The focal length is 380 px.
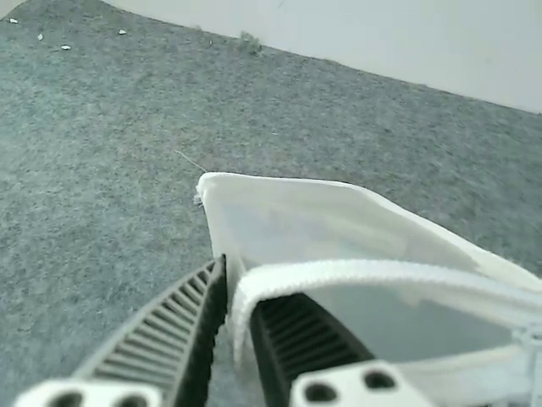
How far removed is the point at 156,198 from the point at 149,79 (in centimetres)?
16.7

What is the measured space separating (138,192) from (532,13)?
1.370 feet

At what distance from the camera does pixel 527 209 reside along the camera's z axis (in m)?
0.334

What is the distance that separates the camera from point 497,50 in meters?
0.409

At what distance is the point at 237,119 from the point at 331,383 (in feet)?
1.109

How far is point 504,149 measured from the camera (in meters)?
0.371

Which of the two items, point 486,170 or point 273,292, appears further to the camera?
point 486,170

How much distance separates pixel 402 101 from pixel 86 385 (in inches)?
15.99

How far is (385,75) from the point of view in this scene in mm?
450

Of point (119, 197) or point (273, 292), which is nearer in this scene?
point (273, 292)

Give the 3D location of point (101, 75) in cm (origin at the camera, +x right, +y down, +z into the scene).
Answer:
(-18.2, -14.1, 41.4)

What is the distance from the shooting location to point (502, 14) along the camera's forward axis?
39.0cm

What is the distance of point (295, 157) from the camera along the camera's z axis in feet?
1.177

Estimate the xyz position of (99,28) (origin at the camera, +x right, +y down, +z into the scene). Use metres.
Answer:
(-0.207, -0.216, 0.465)

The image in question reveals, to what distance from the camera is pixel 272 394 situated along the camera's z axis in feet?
0.289

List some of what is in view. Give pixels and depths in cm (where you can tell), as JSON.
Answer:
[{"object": "white pouch", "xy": [322, 225]}, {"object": "grey desk", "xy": [102, 128], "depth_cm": 36.7}]

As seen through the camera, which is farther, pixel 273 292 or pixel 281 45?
pixel 281 45

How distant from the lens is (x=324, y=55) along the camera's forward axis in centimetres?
46.6
